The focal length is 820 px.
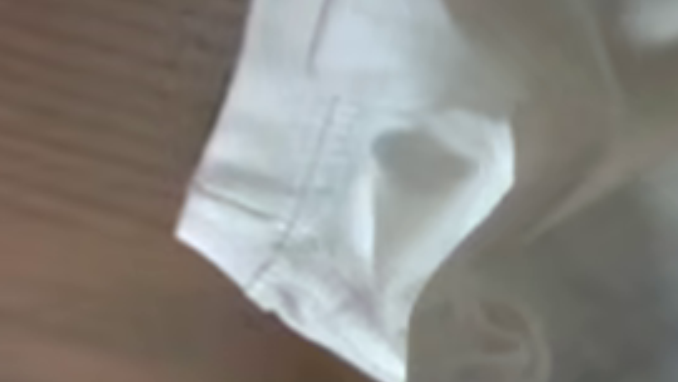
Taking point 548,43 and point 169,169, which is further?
point 169,169

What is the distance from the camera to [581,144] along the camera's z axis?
132mm

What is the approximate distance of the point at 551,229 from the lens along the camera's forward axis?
0.147 meters

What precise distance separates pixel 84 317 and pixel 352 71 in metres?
0.104

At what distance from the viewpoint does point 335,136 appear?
0.145 m

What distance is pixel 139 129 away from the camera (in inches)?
6.14

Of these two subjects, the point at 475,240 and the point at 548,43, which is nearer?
the point at 548,43

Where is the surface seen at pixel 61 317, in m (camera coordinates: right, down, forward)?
(-0.063, 0.029, 0.206)

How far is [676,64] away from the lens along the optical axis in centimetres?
11.9

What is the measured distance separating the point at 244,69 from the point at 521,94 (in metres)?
0.046

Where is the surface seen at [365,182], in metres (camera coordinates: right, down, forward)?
(0.005, -0.002, 0.150)

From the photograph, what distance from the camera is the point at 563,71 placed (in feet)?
0.406

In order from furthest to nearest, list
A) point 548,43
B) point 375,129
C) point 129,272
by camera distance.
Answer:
1. point 129,272
2. point 375,129
3. point 548,43

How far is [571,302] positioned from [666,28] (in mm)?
63

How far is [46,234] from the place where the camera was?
184 mm

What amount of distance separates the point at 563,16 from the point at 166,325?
0.406 ft

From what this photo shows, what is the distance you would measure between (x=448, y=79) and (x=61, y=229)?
9.4 centimetres

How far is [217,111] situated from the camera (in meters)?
0.149

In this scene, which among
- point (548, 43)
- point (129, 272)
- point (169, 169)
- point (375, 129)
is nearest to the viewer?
point (548, 43)

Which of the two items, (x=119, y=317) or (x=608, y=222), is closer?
(x=608, y=222)

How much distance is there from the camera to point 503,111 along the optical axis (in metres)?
0.131

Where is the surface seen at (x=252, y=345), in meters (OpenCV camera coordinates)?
(-0.019, 0.036, 0.199)

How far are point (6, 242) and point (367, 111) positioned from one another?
0.093 metres
